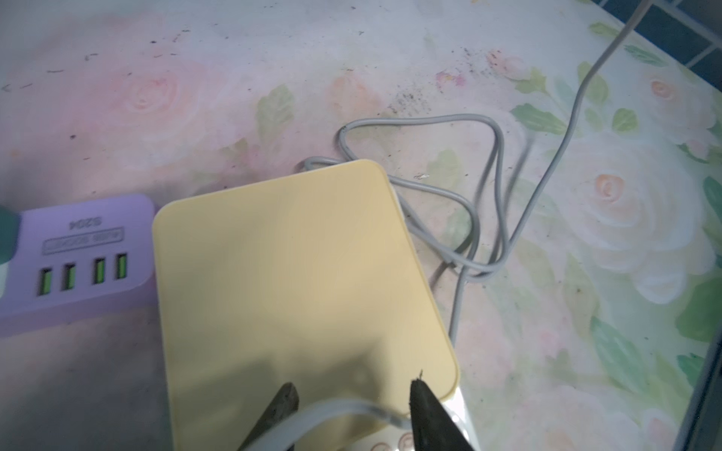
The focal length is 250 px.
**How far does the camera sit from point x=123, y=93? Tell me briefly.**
Roughly 18.4 cm from the viewpoint.

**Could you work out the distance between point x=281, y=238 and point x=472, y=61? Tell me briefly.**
The distance is about 24.1 cm.

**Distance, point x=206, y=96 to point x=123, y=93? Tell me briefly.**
Somewhere around 5.6 cm.

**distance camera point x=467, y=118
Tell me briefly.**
Depth: 21.2 cm.

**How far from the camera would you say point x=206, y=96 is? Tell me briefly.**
That's 19.0 cm.

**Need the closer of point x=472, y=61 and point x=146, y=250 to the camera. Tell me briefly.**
Pretty sure it's point x=146, y=250.

